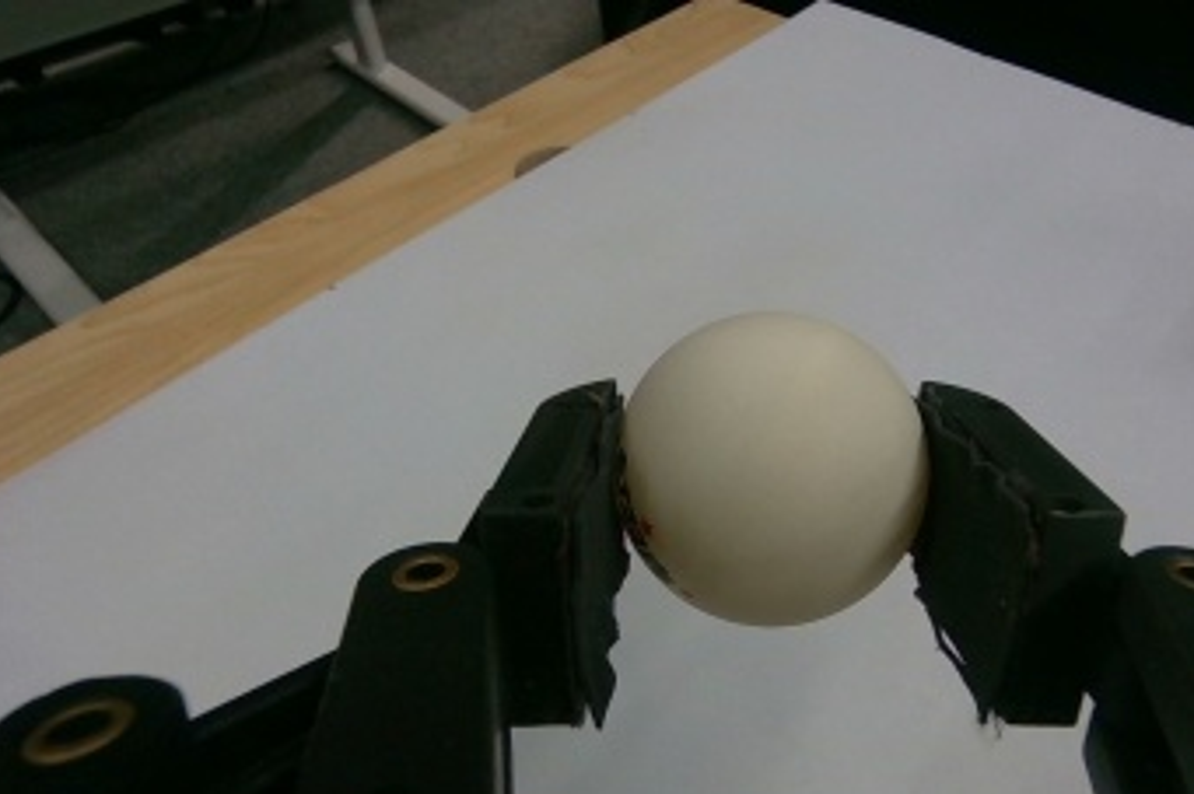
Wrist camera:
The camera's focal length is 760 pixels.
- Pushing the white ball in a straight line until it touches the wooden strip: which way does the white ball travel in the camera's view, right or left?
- left
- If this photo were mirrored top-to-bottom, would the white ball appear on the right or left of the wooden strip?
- right
